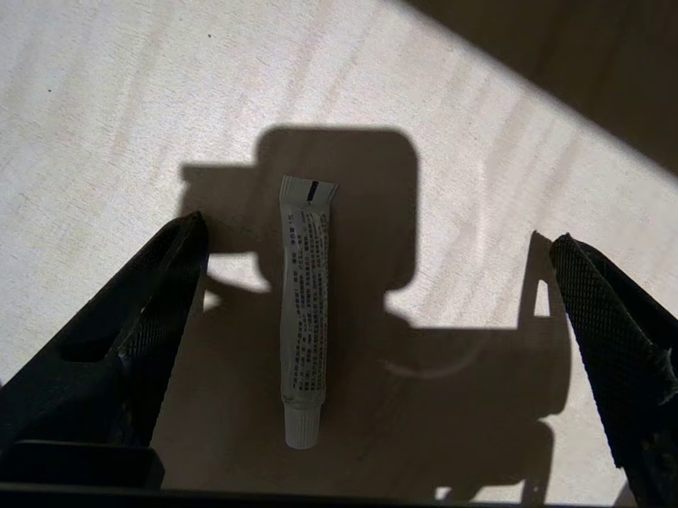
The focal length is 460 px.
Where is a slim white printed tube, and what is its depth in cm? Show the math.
Pixel: (307, 195)
Opposite edges: (294, 447), (308, 180)
Apparent size = √((308 − 294)² + (447 − 180)²) = 267 px
Real size ≈ 8.1 cm
Depth = focal length × real size ÷ apparent size = 460 × 8.1 ÷ 267 = 14.0 cm
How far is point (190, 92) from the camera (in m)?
0.12
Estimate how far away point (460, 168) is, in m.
0.14
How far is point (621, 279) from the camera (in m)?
0.10
